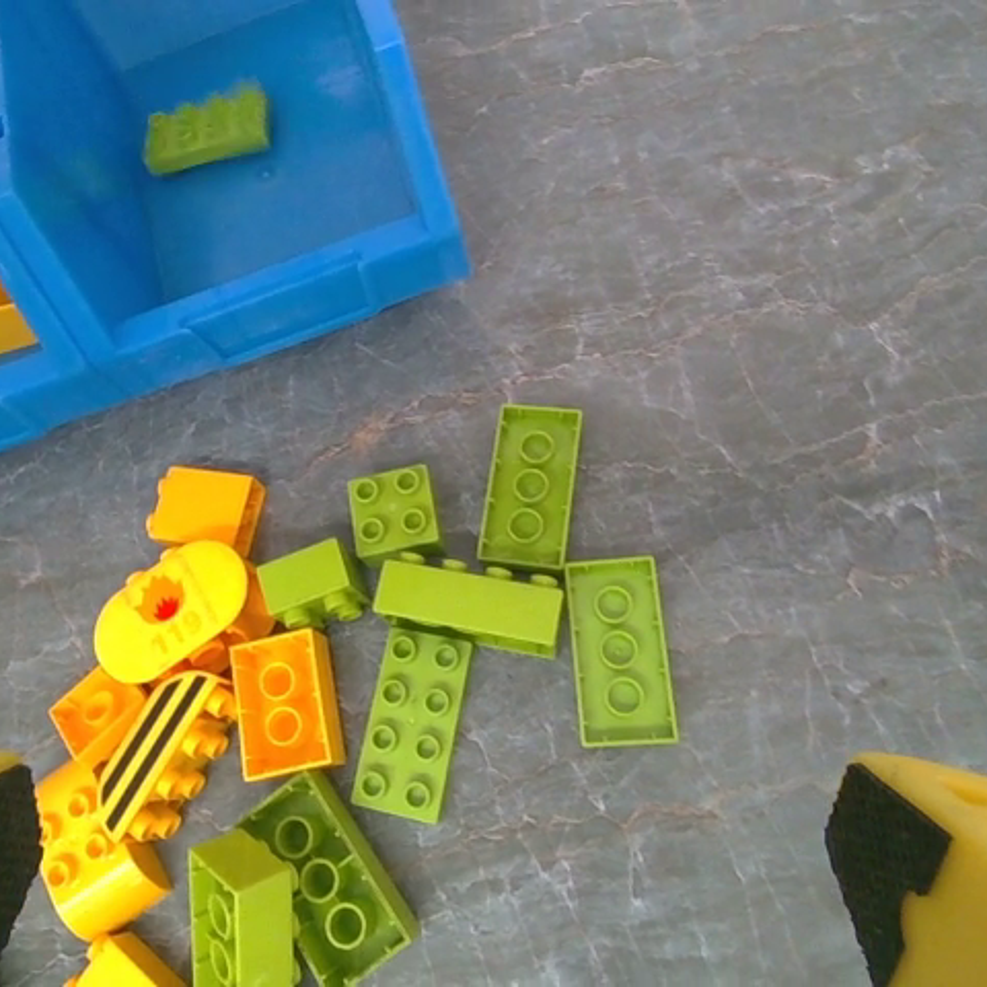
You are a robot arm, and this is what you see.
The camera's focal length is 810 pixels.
Should the camera swing left or right to bring the orange four-stud brick near column 284, row 704 toward the centre of the view?
left
Going by the picture, should the orange four-stud brick near column 284, row 704 be shifted right or left to make it more off-centre?
left
